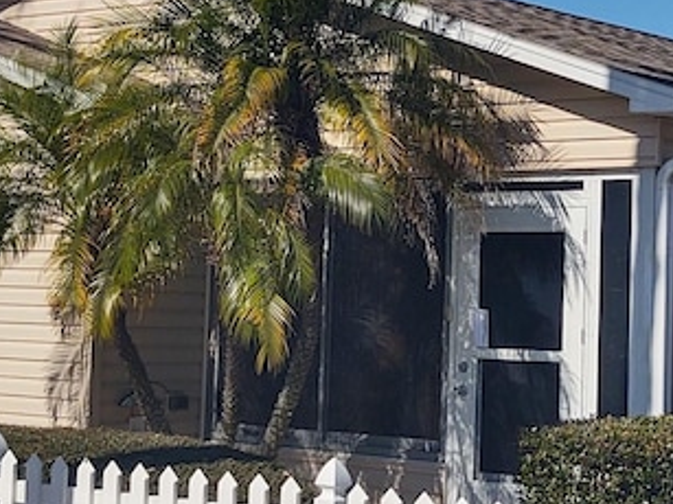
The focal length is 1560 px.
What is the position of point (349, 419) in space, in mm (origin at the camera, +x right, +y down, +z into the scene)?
(97, 1196, 11180)

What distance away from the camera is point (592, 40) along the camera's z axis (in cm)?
1204

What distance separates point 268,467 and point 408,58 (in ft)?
9.26

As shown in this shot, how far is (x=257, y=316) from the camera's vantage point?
877cm

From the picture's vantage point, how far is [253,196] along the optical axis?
9.30 metres

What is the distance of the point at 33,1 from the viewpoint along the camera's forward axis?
13107mm

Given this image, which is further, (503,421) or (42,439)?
(503,421)

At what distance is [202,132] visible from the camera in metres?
9.23

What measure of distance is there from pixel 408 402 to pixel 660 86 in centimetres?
304

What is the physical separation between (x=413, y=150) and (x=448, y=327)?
1.50 m

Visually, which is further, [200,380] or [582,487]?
[200,380]

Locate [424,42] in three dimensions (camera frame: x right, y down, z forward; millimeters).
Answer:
(542, -1297, 9595)

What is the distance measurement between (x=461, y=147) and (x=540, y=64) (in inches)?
28.3

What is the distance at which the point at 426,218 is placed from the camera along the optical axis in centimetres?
990

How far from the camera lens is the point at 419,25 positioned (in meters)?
9.94

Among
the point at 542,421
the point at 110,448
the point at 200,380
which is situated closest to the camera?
the point at 110,448

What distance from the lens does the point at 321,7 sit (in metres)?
9.61

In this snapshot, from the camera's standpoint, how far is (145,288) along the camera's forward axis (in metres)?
10.3

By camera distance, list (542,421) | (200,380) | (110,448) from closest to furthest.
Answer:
(110,448) < (542,421) < (200,380)

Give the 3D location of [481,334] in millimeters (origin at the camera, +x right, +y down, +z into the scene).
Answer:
(969, 551, 10413)

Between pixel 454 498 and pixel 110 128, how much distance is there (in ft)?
11.0

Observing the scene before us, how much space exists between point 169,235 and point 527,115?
2.51 m
